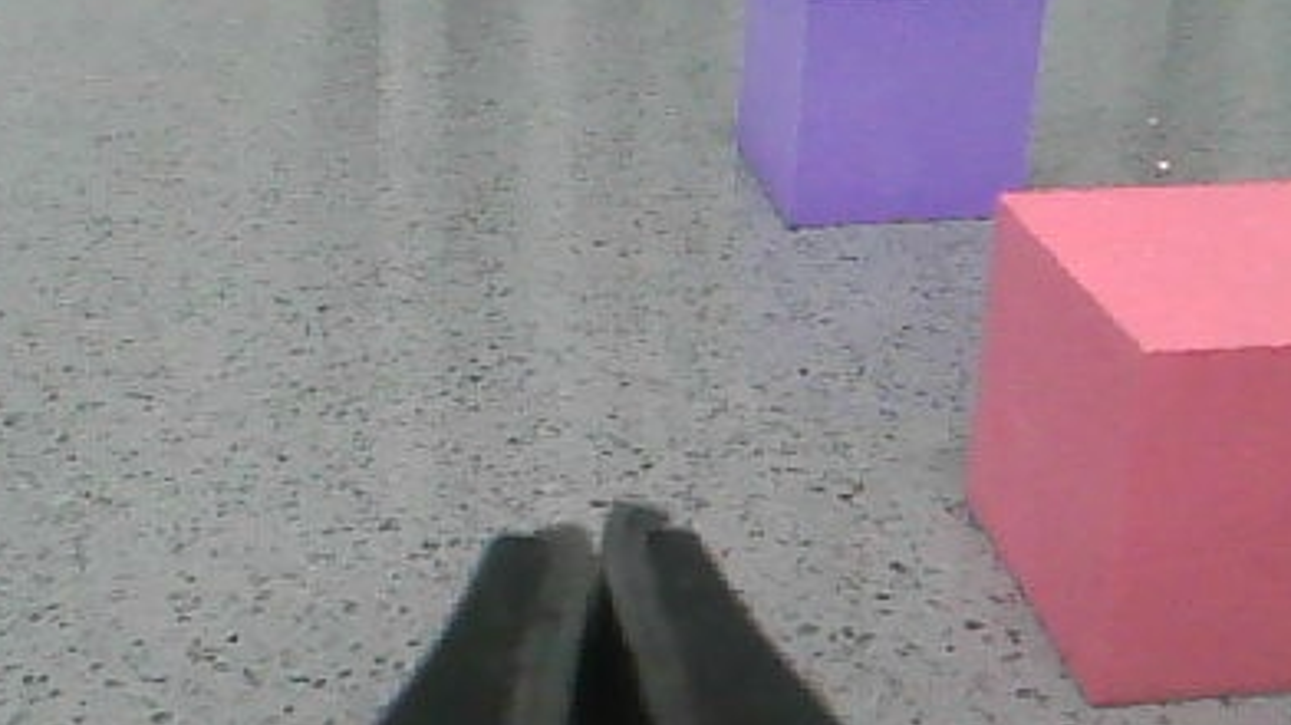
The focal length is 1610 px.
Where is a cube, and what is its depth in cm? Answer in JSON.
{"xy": [1256, 410], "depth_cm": 22.2}
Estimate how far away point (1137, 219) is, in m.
0.259
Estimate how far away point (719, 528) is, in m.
0.283
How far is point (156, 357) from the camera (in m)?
0.341
